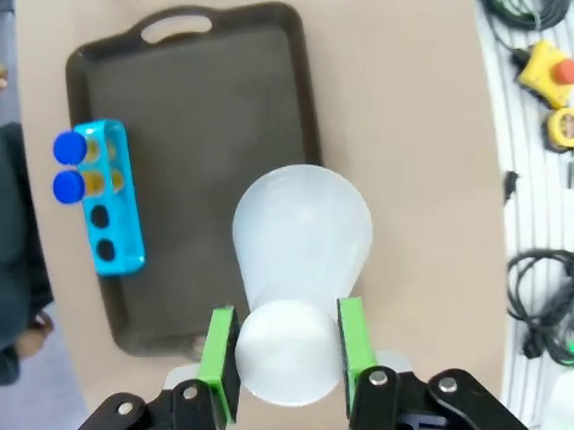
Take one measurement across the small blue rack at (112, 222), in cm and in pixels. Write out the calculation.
Real size ≈ 17.3 cm
Opposite edges: (97, 122), (121, 274)
Size in the image = √((121 − 97)² + (274 − 122)²) = 154 px
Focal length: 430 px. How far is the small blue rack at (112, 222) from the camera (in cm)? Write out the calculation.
Distance from the camera = focal length × real size / size in the image = 430 × 17.3 / 154 = 48.3 cm
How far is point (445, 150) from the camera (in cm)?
46.5
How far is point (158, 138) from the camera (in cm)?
50.2
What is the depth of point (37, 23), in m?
0.50
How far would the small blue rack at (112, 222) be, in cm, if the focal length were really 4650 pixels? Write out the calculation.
Distance from the camera = focal length × real size / size in the image = 4650 × 17.3 / 154 = 522.4 cm
